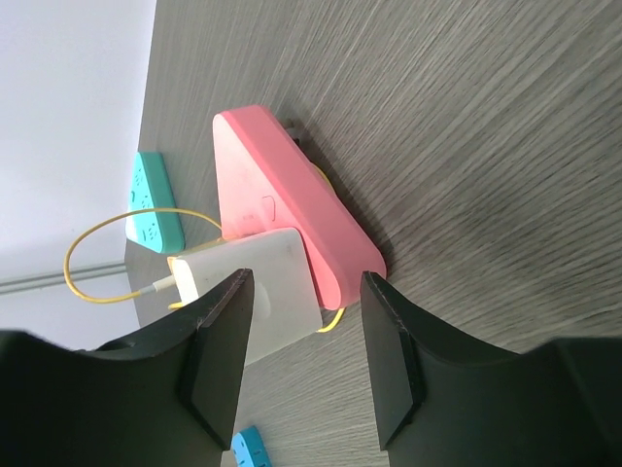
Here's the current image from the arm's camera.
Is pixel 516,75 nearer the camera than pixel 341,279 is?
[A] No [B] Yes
[B] Yes
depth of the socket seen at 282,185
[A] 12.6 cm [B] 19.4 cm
[B] 19.4 cm
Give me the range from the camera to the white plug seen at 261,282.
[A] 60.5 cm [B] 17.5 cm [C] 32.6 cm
[B] 17.5 cm
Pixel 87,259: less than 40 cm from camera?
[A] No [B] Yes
[A] No
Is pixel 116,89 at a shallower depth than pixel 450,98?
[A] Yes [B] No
[B] No
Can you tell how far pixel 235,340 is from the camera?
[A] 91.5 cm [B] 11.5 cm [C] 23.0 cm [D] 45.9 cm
[B] 11.5 cm
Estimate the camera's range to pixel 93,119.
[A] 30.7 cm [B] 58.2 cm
[B] 58.2 cm
